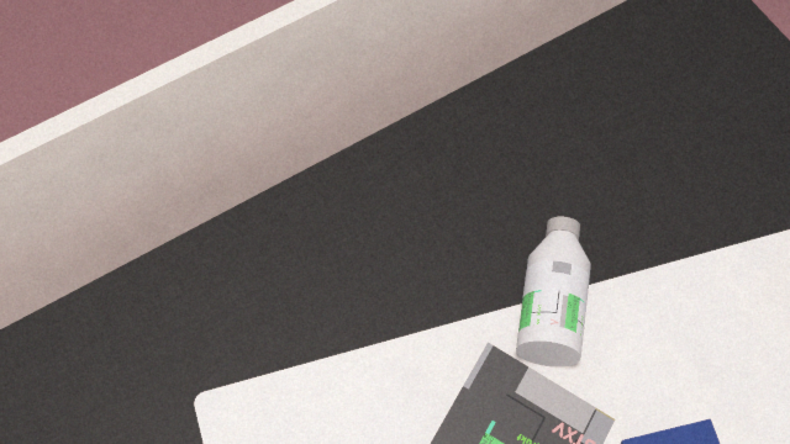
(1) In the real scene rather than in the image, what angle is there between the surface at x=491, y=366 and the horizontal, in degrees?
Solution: 10
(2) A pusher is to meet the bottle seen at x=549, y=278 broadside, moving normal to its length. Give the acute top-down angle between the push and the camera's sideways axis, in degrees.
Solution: 9
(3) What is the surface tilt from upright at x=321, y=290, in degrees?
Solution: 90
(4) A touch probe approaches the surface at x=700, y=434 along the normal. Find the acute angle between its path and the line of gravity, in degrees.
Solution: 0
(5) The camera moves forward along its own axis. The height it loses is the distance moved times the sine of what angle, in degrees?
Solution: 62
